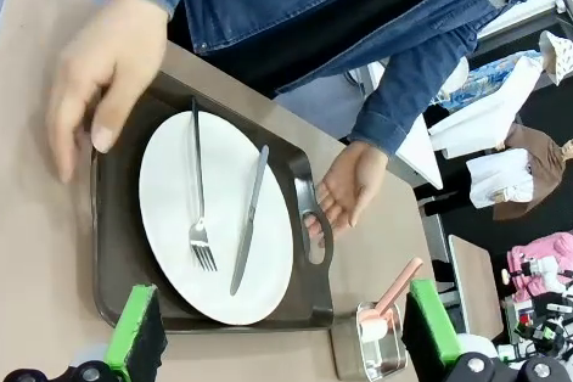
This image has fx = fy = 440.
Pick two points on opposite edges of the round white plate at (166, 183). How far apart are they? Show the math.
Real span ≈ 24.8 cm
Edge pixels: (178, 115), (253, 322)
Apparent span = √((253 - 178)² + (322 - 115)²) = 220 px
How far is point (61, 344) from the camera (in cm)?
30.8
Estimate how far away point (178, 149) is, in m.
0.481
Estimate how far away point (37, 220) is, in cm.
33.1
